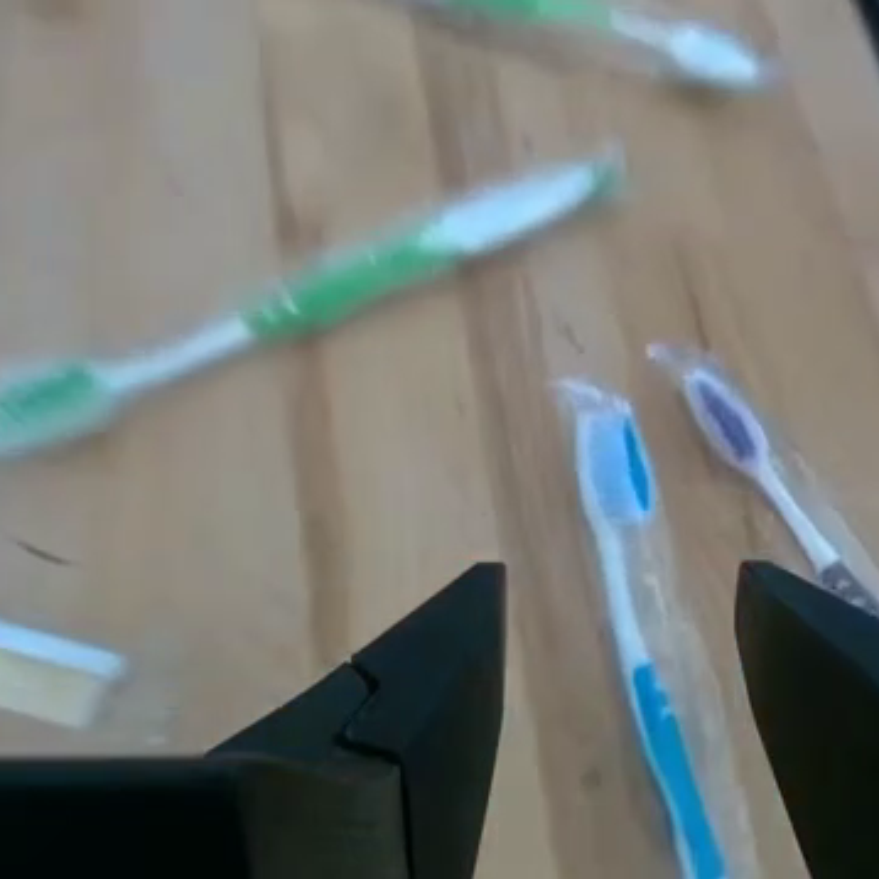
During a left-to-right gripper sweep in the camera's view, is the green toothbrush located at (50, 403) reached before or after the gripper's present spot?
before
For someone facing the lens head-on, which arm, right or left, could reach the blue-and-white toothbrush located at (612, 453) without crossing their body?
left
